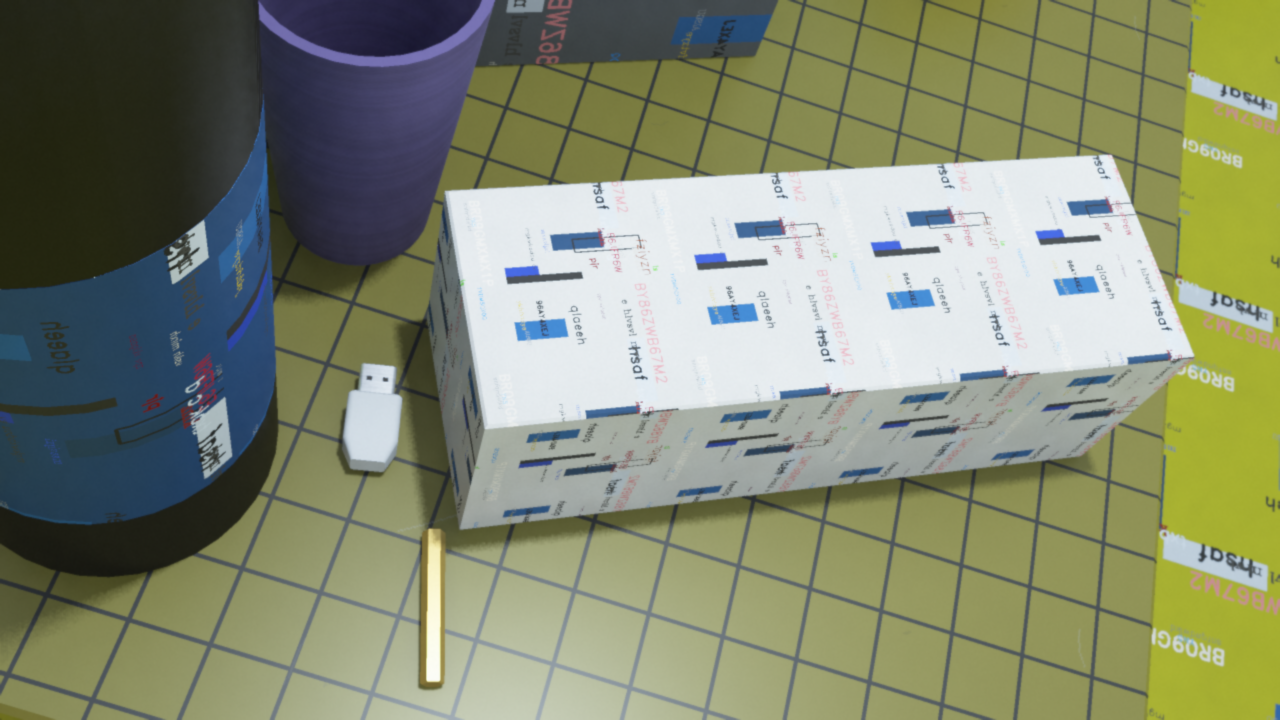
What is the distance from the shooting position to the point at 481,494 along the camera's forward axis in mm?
391

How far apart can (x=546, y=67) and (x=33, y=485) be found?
23.9 centimetres

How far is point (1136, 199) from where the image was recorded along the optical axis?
525mm

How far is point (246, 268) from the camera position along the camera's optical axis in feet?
0.992

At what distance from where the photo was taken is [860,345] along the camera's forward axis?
15.15 inches

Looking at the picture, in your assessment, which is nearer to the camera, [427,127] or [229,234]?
[229,234]

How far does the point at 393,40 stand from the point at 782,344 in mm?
150

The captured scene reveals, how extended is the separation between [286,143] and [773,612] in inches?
7.62

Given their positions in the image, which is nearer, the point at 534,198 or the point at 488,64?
the point at 534,198

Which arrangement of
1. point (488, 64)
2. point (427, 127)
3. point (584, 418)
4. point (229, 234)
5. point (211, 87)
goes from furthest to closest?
point (488, 64) > point (427, 127) > point (584, 418) > point (229, 234) > point (211, 87)

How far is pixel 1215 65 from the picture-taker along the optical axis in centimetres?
157.5

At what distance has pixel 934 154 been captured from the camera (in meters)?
0.515

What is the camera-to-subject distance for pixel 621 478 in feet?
1.316

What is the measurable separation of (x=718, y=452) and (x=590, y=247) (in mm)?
68

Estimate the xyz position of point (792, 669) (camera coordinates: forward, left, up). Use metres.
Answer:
(0.414, -0.044, -0.090)

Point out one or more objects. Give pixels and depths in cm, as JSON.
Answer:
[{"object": "plug", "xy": [372, 419], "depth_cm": 41.1}]

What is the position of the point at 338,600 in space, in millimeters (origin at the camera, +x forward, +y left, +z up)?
(396, 84, -67)

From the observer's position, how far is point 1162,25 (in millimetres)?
571
